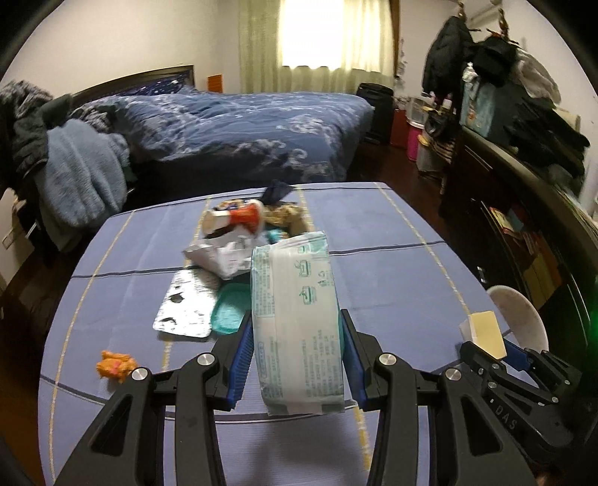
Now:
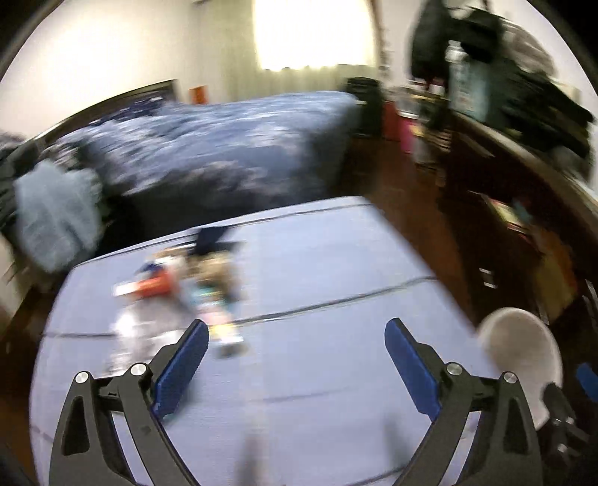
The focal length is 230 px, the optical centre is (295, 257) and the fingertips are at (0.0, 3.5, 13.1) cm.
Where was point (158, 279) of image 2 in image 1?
[249, 210]
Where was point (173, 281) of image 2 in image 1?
[260, 215]
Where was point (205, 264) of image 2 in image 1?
[280, 210]
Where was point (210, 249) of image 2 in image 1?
[276, 203]
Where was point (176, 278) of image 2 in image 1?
[262, 215]
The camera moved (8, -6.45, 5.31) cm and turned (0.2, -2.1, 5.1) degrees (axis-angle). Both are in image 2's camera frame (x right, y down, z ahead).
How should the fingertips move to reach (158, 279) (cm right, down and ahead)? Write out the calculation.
In image 1: (249, 210)
Lens distortion: too large to triangulate
Estimated depth ≈ 18.7 cm
Right of the camera ≈ -12.8 cm
Down from the camera ≈ 2.1 cm
Offset = (right, down, depth) − fingertips = (-12.8, 2.1, 18.7) − (0.0, 3.5, 13.1) = (-12.8, -1.4, 5.6) cm
Is that point where the fingertips would close? no
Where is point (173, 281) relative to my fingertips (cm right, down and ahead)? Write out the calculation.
In image 1: (260, 215)
Lens distortion: too large to triangulate
Estimated depth ≈ 19.7 cm
Right of the camera ≈ -11.7 cm
Down from the camera ≈ 2.3 cm
Offset = (right, down, depth) − fingertips = (-11.7, 2.3, 19.7) − (0.0, 3.5, 13.1) = (-11.7, -1.2, 6.6) cm
Is that point where the fingertips would close? no
